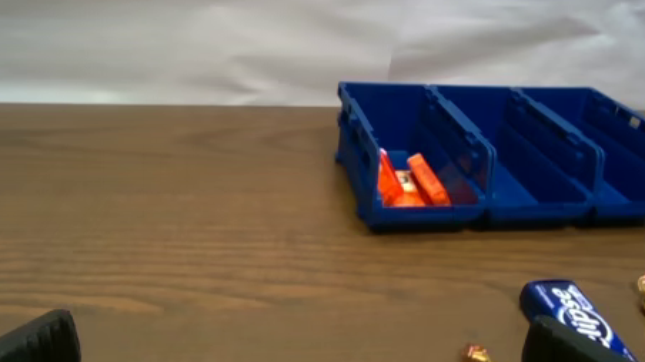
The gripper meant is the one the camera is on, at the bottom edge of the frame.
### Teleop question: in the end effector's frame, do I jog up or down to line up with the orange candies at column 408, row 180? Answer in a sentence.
It's down in the gripper's frame.

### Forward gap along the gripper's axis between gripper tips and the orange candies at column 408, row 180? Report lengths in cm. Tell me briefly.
Something like 33.1 cm.

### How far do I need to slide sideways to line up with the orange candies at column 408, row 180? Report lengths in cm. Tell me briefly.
Maybe 9.1 cm right.

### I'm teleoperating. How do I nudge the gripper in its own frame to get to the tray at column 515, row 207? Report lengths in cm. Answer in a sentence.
The gripper should go 17.5 cm right, 12.9 cm down and 28.2 cm forward.

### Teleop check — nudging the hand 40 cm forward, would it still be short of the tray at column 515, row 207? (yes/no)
No

